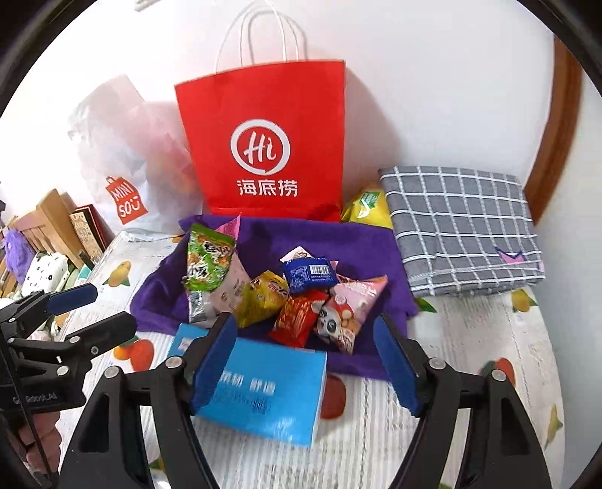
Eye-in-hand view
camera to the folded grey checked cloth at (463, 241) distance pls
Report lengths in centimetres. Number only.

31.1

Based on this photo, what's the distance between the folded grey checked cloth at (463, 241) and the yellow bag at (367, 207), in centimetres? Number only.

17.1

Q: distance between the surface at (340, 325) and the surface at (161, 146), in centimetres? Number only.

38.0

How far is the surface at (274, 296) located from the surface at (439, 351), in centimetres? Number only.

21.4

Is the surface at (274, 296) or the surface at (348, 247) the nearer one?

surface at (274, 296)

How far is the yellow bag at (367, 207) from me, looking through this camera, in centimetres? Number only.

36.0

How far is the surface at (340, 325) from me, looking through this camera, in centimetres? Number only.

23.3

